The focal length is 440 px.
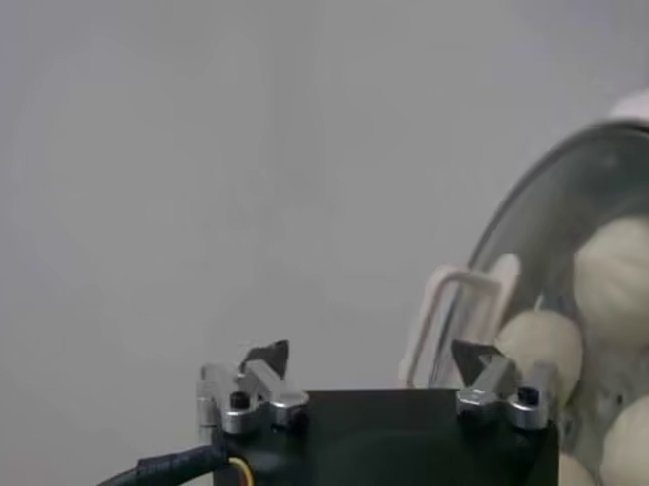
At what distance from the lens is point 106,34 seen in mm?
561

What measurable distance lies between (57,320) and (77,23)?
379mm

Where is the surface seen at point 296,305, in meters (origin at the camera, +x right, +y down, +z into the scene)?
(-0.036, 0.082, 0.573)

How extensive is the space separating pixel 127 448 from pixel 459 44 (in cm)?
68.5

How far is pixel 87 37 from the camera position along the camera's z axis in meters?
0.561

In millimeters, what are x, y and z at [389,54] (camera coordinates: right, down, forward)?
(82, -237, 549)

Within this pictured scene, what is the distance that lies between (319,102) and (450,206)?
0.700 feet

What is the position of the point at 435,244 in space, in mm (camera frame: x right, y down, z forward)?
(144, 3, 558)

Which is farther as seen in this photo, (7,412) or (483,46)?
(7,412)

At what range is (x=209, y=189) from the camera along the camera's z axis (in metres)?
0.569

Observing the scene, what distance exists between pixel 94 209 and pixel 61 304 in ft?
0.435

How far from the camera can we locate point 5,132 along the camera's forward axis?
57.0 cm

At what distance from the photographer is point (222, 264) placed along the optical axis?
0.573m

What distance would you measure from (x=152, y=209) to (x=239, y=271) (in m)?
0.137

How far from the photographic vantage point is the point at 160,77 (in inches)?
22.17

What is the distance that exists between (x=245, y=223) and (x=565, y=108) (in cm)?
43.9

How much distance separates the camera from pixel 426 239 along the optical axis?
560 mm

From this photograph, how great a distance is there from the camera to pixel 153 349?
22.86 inches

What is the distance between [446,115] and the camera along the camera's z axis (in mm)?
551
